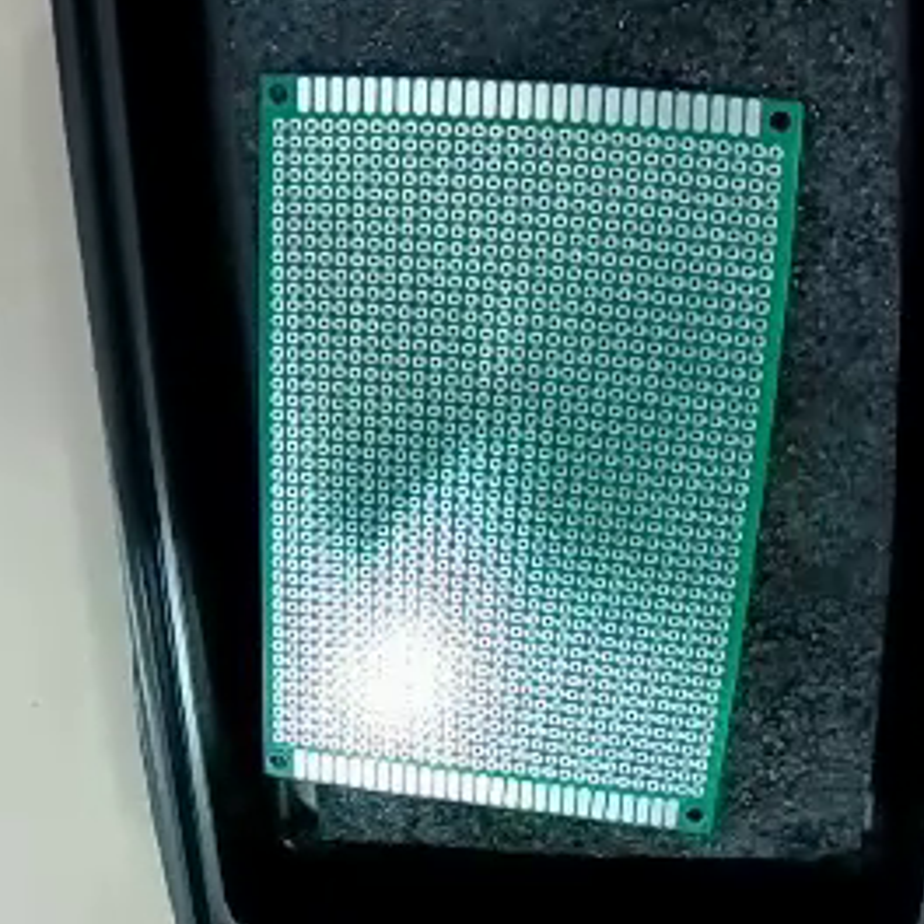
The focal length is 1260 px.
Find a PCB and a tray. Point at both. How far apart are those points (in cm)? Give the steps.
PCB: at (523, 439), depth ≈ 19.5 cm
Tray: at (145, 390), depth ≈ 18.9 cm
Difference in the image plane ≈ 5.9 cm
Depth difference = 19.5 - 18.9 = 0.6 cm
Straight-line distance = √(difference in the image plane² + depth difference²) = √(5.9² + 0.6²) = 5.9 cm
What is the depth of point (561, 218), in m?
0.180
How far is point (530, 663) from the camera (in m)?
0.209
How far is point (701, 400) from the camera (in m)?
0.187
